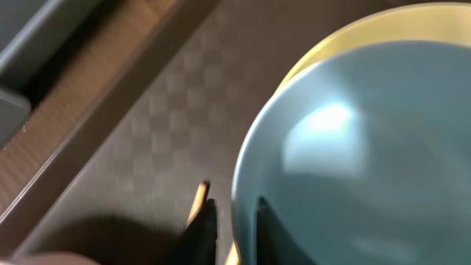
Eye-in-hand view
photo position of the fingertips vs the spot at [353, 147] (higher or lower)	lower
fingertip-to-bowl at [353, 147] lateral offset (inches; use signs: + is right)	2.4
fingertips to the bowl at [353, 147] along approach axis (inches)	1.3
